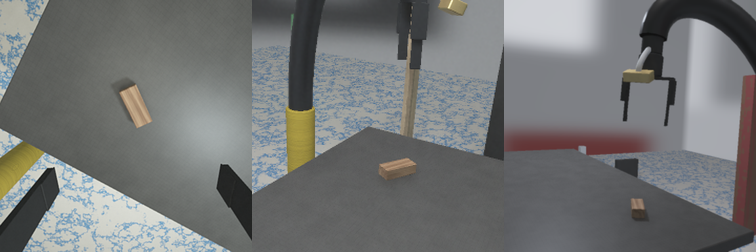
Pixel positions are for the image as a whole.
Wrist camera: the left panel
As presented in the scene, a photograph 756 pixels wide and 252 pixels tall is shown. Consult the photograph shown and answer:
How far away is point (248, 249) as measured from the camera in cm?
49.0

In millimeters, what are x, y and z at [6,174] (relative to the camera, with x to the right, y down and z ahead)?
(-331, 135, 510)

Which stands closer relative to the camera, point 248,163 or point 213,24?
point 213,24

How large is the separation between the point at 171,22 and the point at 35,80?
0.876ft

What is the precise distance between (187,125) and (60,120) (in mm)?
262

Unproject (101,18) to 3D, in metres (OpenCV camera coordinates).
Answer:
(-0.042, -0.182, 0.302)

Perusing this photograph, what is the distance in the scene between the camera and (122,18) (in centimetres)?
30.1

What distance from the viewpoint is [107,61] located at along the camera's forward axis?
0.324 metres

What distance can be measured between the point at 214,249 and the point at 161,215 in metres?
0.659

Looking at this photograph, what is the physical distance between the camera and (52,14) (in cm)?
30.1

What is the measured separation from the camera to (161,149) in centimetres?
38.4

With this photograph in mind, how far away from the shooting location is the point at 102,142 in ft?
1.243

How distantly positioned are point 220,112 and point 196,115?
5.2 centimetres

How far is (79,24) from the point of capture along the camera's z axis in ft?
1.001

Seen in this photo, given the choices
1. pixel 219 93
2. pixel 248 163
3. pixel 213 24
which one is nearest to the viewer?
pixel 213 24

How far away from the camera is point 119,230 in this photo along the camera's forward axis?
57.67 inches

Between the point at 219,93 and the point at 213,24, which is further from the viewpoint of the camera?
the point at 219,93

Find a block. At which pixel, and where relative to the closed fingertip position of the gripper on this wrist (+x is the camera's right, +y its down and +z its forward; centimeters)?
[135,105], offset (1.0, -7.3, 20.7)
